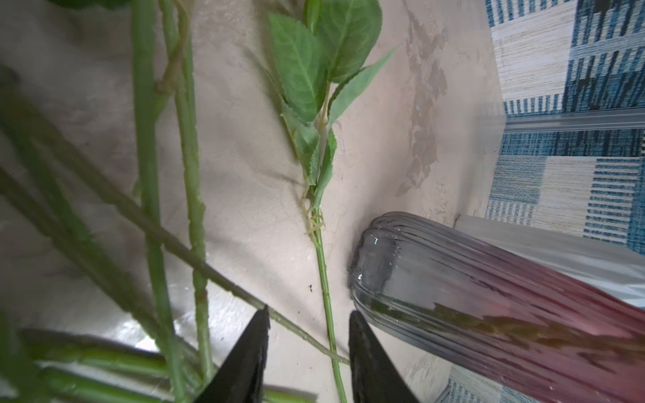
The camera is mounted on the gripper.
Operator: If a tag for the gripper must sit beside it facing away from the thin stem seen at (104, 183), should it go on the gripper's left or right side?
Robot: Right
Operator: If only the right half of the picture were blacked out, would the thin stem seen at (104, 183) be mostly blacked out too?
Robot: No
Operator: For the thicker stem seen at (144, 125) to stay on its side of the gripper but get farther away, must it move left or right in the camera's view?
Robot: Left
